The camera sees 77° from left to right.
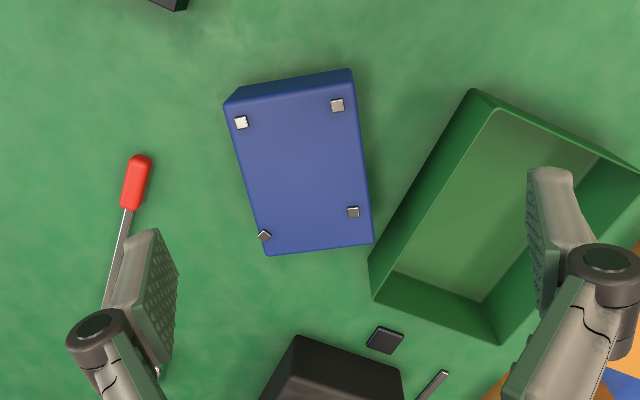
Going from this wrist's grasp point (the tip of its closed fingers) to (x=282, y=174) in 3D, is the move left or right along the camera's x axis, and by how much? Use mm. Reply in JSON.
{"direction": "left", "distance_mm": 49}

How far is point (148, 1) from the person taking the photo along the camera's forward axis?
448 mm

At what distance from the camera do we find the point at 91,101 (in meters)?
0.503

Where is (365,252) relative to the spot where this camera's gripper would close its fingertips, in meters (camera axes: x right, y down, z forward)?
(0.060, 0.068, 0.438)

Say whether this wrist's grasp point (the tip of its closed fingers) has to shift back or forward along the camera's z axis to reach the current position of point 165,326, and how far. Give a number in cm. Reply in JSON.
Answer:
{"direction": "back", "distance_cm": 2.5}

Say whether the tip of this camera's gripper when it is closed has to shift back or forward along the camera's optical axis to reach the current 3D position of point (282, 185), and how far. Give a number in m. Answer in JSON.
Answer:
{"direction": "forward", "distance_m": 0.302}

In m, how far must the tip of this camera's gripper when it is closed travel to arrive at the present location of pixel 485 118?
0.312

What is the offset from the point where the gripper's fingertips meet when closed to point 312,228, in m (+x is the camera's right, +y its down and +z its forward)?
(-0.016, 0.024, 0.328)

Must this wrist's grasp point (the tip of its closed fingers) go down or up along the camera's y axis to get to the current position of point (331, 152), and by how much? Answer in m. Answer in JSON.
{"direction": "up", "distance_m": 0.061}

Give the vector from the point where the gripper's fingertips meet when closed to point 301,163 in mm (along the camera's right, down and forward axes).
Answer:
(-27, -50, 288)

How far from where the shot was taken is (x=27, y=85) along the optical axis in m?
0.497

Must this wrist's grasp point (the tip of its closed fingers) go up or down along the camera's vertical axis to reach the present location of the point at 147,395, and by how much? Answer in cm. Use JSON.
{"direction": "down", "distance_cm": 3.3}

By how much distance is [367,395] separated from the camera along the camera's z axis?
0.628 meters

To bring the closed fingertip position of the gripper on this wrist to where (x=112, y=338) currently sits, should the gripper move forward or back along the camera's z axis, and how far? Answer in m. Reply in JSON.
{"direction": "back", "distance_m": 0.051}

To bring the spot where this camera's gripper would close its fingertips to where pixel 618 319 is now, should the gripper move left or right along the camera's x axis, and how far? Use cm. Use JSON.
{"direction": "right", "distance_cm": 6.0}

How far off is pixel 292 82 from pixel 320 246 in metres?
0.196

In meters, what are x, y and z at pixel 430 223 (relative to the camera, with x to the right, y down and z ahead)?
(0.154, 0.033, 0.566)

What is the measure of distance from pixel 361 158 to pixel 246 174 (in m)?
0.130

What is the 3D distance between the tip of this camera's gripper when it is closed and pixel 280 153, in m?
0.294

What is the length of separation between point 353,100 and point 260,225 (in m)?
0.184
